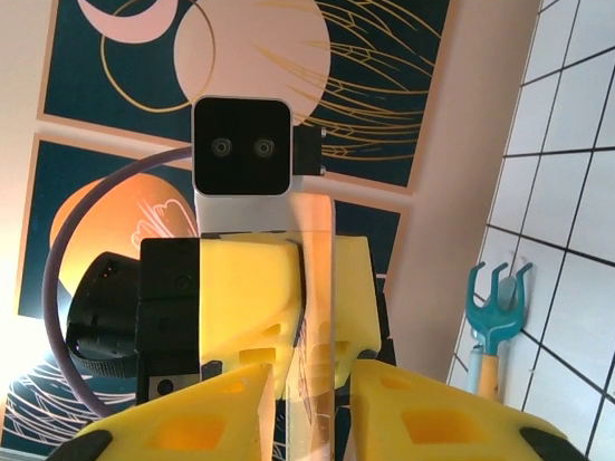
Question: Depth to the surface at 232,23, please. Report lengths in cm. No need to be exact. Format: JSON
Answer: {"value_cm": 69}

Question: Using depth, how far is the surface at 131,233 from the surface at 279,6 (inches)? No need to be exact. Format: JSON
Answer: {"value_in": 17}

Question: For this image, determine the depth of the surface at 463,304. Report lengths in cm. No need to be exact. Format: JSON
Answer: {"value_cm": 72}

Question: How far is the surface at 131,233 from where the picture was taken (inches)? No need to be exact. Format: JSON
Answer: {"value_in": 29}

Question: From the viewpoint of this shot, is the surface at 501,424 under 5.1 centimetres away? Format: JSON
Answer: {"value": false}

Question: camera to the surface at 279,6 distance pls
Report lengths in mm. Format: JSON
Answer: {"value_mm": 687}

